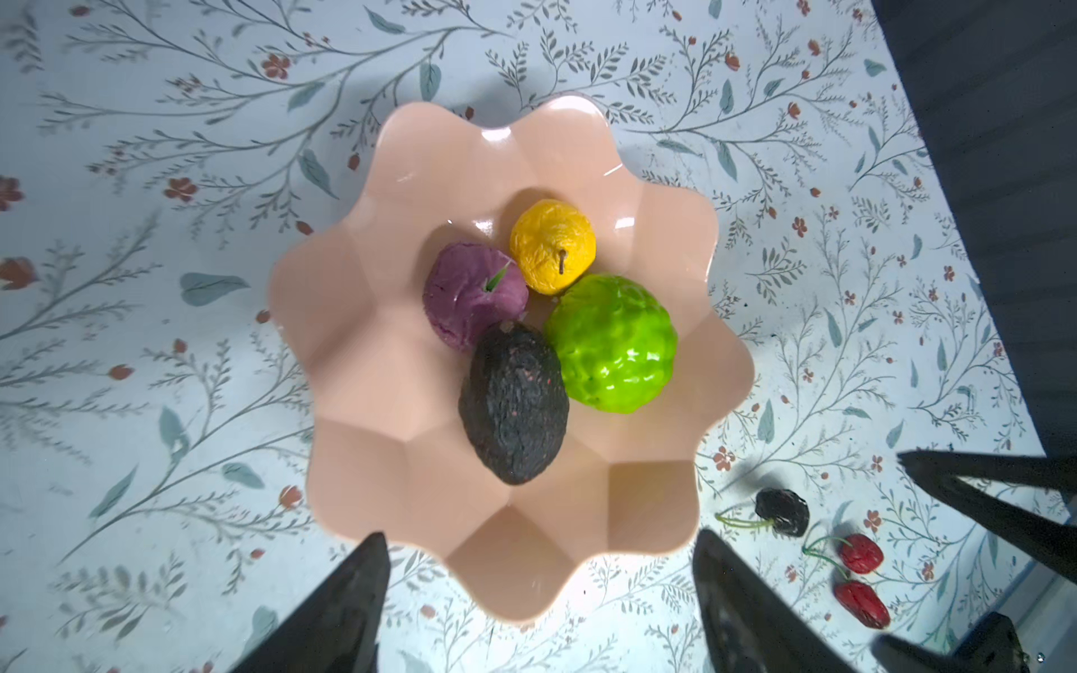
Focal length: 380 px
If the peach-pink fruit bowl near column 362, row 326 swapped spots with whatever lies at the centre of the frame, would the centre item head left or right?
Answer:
Left.
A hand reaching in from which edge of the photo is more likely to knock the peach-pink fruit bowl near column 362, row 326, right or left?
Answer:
Left.
